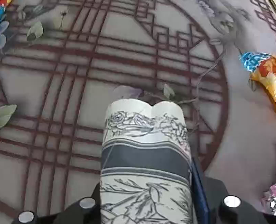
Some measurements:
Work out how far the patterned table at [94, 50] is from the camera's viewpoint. 0.276 metres
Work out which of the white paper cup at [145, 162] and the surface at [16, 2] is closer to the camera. the white paper cup at [145, 162]
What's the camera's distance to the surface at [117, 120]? 0.103 metres
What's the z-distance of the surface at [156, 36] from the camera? 0.311 metres
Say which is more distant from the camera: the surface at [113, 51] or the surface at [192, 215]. the surface at [113, 51]
